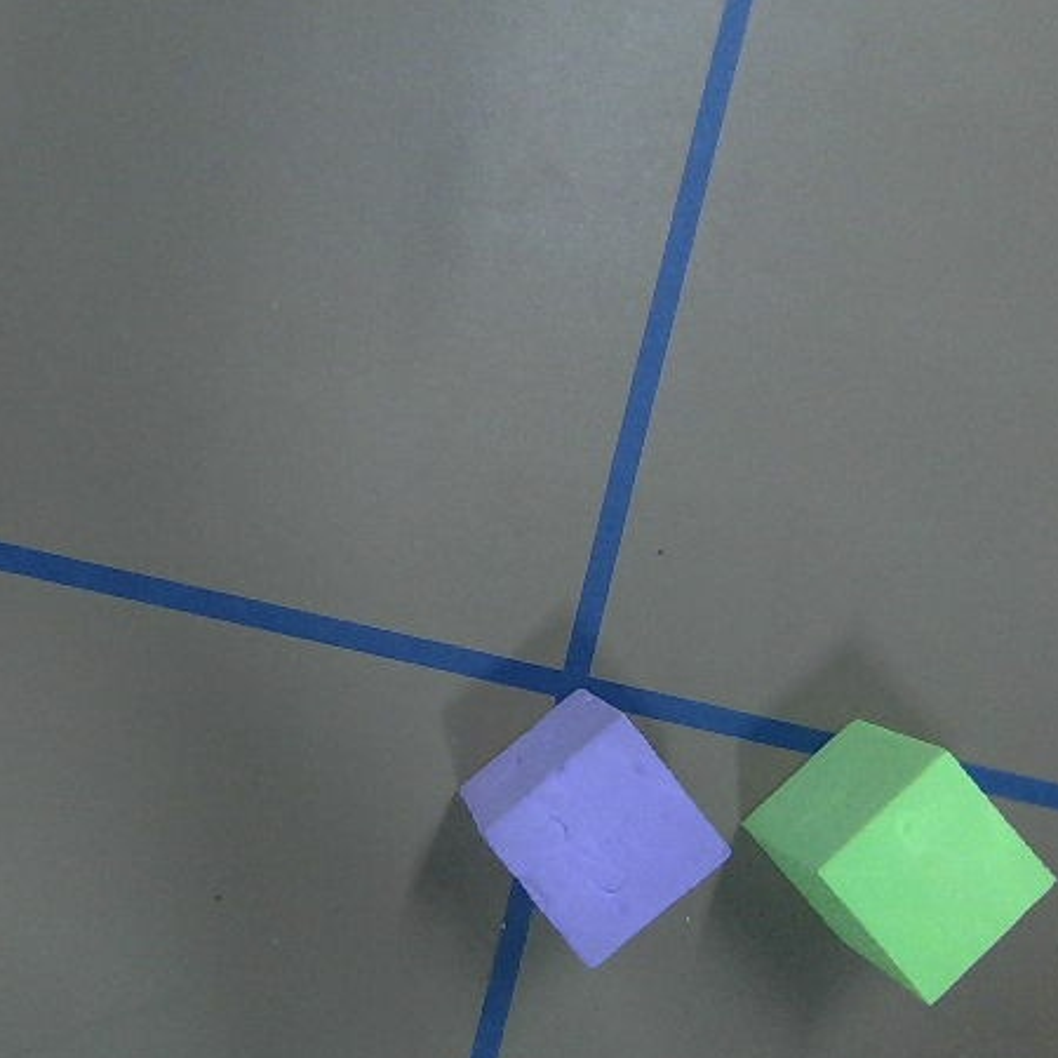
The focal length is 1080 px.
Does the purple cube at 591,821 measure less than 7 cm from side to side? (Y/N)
Y

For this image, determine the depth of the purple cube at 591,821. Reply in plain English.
The purple cube at 591,821 appears at a camera distance of 35 cm.

